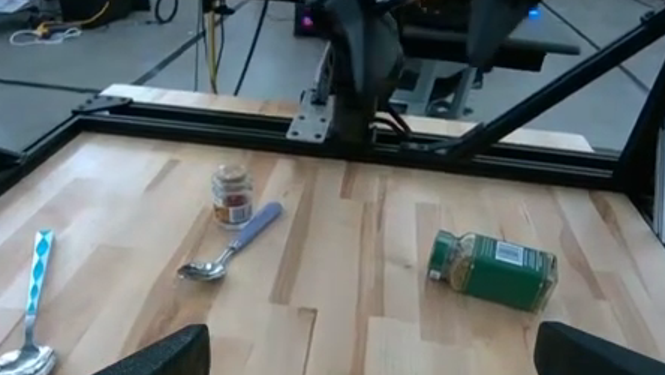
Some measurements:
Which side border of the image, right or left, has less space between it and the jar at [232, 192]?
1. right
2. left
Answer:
2.
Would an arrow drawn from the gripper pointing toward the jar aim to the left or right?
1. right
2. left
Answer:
2.
